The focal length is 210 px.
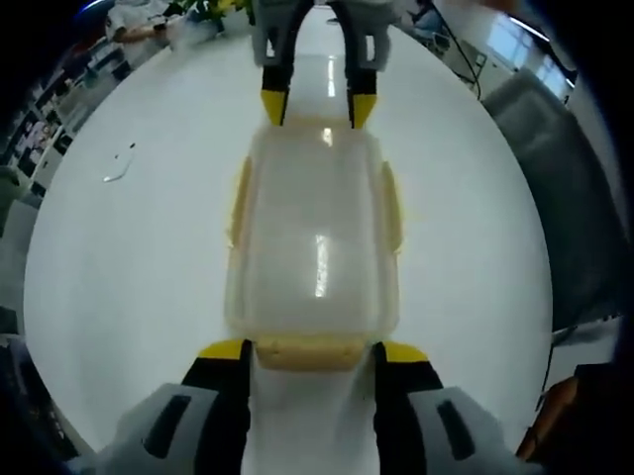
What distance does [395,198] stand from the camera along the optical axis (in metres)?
0.150

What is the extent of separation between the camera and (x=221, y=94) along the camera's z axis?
21.0 cm

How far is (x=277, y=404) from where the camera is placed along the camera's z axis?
109mm

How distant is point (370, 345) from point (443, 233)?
0.348 ft

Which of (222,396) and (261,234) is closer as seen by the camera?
(222,396)

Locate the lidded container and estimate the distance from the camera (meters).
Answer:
(316, 237), 0.135 meters

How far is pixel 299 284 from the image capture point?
0.412ft

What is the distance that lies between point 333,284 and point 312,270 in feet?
0.051

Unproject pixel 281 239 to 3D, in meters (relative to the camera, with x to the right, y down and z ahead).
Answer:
(-0.020, -0.004, 0.134)

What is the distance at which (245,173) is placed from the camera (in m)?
0.154

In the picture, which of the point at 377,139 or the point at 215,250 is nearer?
the point at 215,250

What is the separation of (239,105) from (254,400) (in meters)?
0.291

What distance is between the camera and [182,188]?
6.29 inches

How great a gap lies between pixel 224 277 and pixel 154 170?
15.8cm

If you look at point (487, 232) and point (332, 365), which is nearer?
point (332, 365)

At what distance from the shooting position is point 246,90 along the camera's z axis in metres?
0.210

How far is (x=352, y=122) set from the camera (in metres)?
0.161

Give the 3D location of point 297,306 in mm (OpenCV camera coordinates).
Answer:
(-9, 36, 122)
